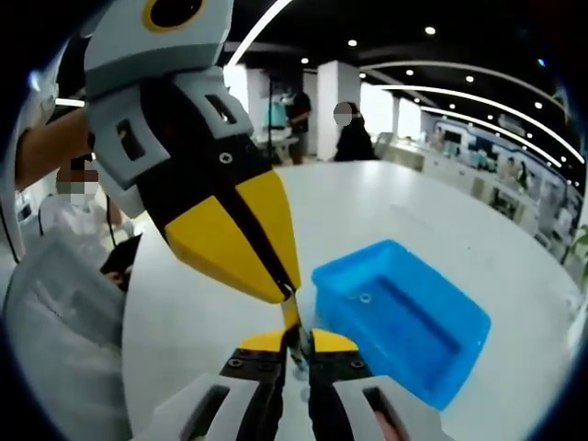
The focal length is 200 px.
**Between the tweezers at <292, 318> and the point at <289, 84>, what's closest to the camera?**
the tweezers at <292, 318>

**The tweezers at <292, 318> is how far from the point at <386, 264>?**
approx. 19.6 centimetres

**Camera distance of the point at <377, 365>?**
approx. 12.8 centimetres

**Report the depth value at the point at <388, 241>.**
approx. 22.6 centimetres

**Determine the distance from the point at <377, 365> to the point at <453, 309>.**
approx. 10.8 centimetres

